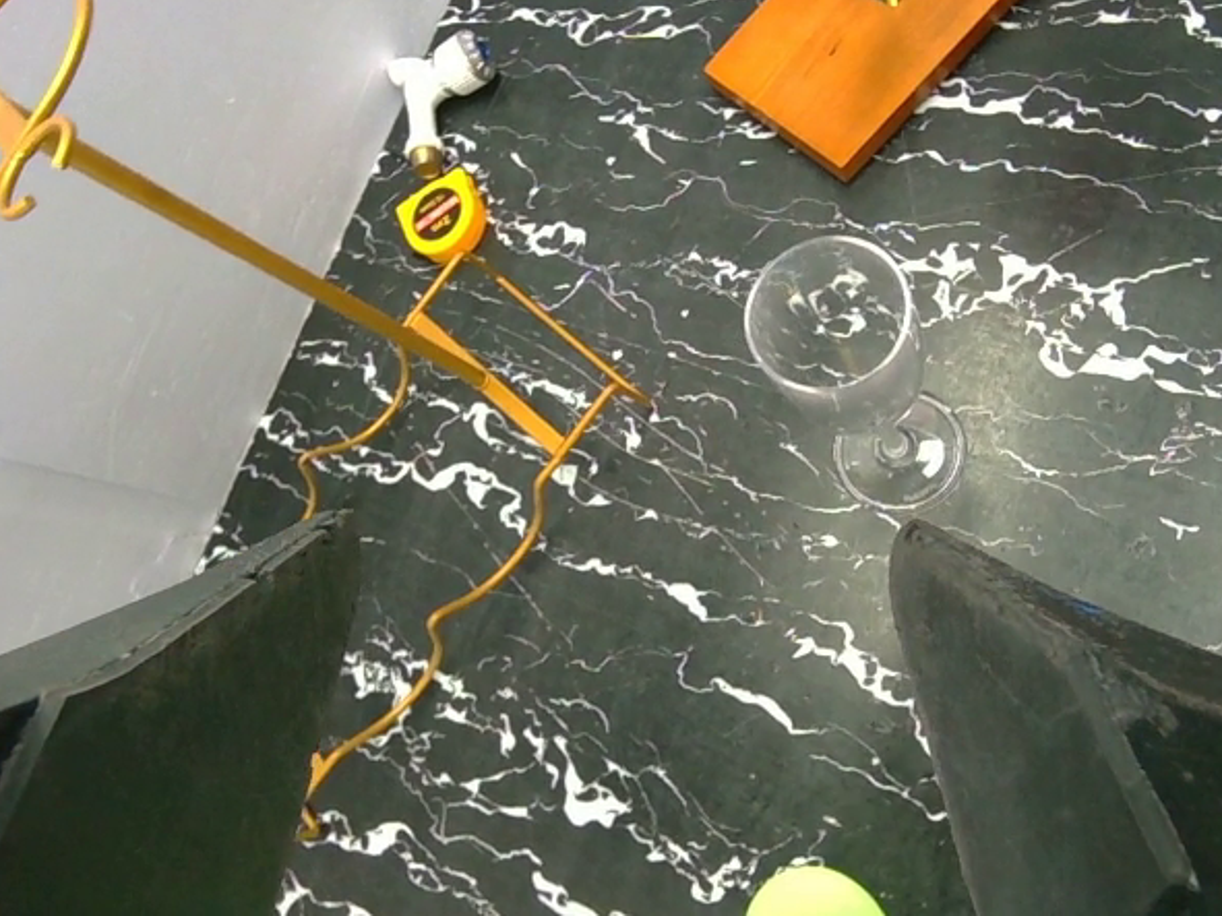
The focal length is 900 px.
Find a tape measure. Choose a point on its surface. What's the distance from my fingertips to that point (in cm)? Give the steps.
Where the fingertips would meet: pixel (620, 535), depth ≈ 14.9 cm
Tape measure: pixel (441, 214), depth ≈ 61.2 cm
Ahead = object depth − fingertip depth = 61.2 − 14.9 = 46.3 cm
Right of the fingertips ≈ -13.0 cm
Down from the fingertips ≈ -16.5 cm
Straight-line distance = √(ahead² + right² + down²) = √(46.3² + (-13.0)² + (-16.5)²) = 50.8 cm
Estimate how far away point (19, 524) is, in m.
0.532
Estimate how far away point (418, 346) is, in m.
0.478
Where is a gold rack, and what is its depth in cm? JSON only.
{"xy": [27, 131], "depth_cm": 26.5}
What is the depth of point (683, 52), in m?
0.590
